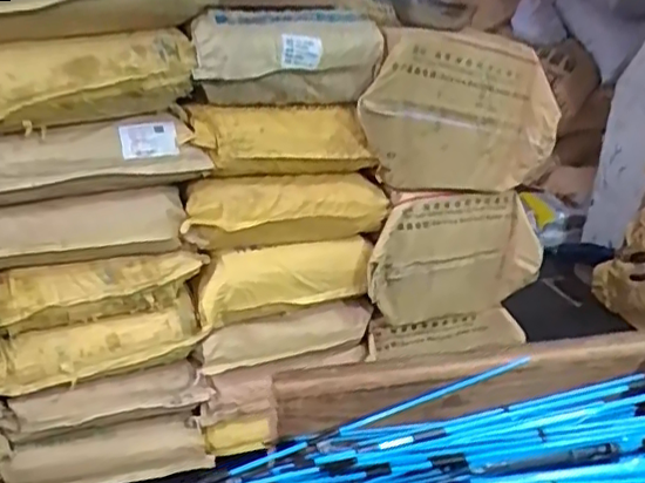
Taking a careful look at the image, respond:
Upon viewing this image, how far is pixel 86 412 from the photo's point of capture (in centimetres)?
134.9

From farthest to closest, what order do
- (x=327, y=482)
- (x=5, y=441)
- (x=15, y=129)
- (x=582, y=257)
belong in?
1. (x=582, y=257)
2. (x=5, y=441)
3. (x=15, y=129)
4. (x=327, y=482)

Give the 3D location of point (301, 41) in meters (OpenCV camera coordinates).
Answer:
(-0.040, -0.387, 1.294)

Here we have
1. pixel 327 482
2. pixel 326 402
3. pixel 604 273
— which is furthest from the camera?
pixel 604 273

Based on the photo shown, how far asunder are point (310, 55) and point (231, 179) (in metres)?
0.288

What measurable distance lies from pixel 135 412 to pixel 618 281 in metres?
1.492

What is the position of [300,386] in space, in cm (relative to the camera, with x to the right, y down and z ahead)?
(-1.3, 8.5, 39.3)

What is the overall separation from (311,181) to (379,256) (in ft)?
0.710

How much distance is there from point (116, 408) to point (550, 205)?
5.980 ft

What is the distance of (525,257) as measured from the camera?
151.3 cm

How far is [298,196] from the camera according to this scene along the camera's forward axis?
1.358 metres

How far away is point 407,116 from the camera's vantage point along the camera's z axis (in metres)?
1.335

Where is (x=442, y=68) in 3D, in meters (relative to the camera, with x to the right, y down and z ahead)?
(0.234, -0.336, 1.301)

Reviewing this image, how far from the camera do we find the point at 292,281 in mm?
1424

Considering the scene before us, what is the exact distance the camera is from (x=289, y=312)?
143.8 centimetres

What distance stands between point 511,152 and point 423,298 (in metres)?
0.378

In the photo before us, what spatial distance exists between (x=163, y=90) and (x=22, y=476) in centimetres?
82.4

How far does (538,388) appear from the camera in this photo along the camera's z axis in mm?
428

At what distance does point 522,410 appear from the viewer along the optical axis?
1.328ft

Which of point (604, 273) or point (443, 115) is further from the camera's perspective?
point (604, 273)

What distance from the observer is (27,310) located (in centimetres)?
124.4

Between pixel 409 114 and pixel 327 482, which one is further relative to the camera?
pixel 409 114

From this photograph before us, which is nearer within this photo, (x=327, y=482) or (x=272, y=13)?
(x=327, y=482)
